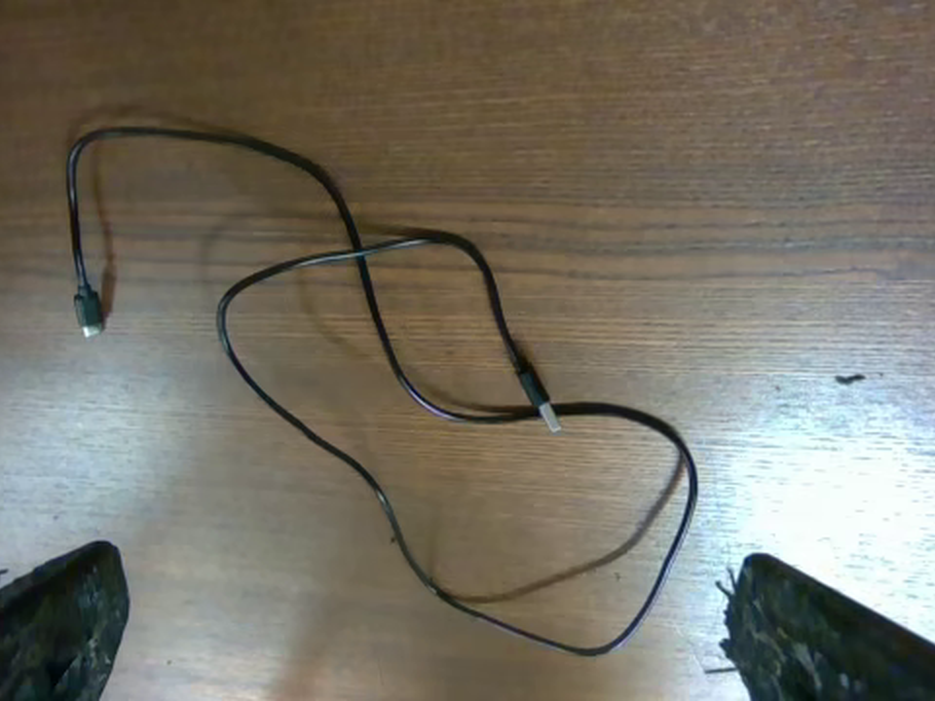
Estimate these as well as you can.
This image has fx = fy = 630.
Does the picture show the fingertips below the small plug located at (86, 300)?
Yes
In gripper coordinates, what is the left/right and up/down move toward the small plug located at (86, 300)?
Left: 0.168 m, then down: 0.033 m
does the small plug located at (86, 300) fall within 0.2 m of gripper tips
No
